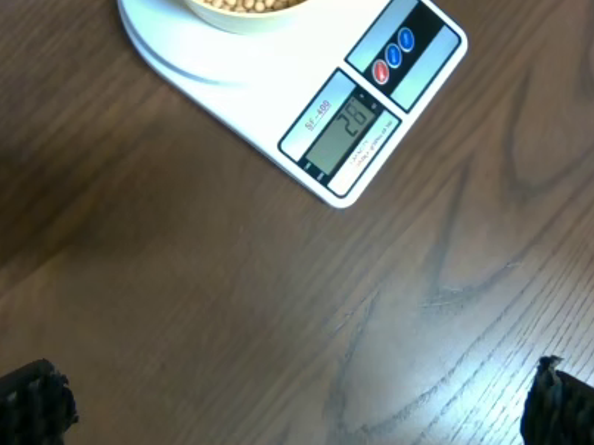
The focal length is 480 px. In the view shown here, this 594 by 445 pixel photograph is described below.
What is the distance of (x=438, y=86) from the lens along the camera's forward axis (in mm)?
322

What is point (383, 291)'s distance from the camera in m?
0.32

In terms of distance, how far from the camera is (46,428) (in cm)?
9.0

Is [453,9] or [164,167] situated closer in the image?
[164,167]

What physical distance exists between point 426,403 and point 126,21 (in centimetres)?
31.3

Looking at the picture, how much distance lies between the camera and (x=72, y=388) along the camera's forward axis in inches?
11.85

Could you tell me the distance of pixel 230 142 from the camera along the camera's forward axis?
0.32 meters

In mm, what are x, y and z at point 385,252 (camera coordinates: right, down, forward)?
(60, 20, 322)

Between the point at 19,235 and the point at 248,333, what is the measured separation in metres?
0.16

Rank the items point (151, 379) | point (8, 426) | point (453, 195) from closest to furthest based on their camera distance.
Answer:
1. point (8, 426)
2. point (151, 379)
3. point (453, 195)

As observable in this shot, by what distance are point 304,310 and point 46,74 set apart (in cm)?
23.4

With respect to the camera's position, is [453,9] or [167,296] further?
[453,9]

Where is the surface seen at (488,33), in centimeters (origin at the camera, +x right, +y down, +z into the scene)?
(13.8, -13.7, 34.4)

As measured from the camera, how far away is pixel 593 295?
32.8 centimetres

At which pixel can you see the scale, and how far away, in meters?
(333, 109), 0.309 meters

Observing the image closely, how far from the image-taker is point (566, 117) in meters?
0.34

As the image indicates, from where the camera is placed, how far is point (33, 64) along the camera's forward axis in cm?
32.2

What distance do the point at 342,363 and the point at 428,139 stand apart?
16.3 cm
